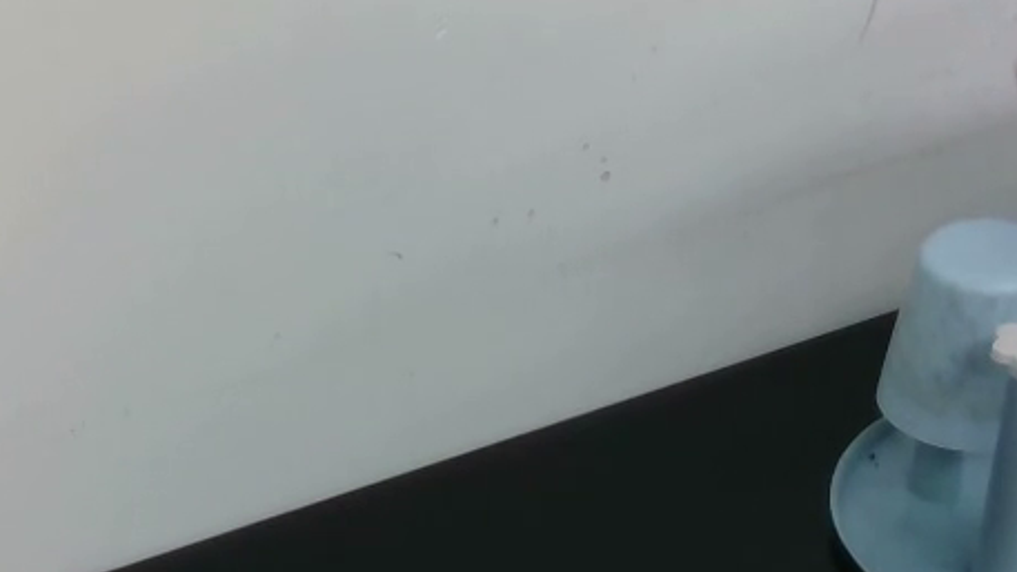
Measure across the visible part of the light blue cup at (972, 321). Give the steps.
Real span ≈ 10.2 cm
Edge pixels: (931, 447), (1006, 223)
Span in the image = sqrt((1006 - 931)^2 + (447 - 223)^2) = 236 px
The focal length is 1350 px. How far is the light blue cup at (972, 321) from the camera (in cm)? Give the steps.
Distance = focal length * real span / span in the image = 1350 * 10.2 / 236 = 58.3 cm
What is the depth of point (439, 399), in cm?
72.9
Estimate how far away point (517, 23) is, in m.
0.616
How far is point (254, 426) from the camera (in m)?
0.701
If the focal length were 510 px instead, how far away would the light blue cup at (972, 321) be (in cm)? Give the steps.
Distance = focal length * real span / span in the image = 510 * 10.2 / 236 = 22.0 cm
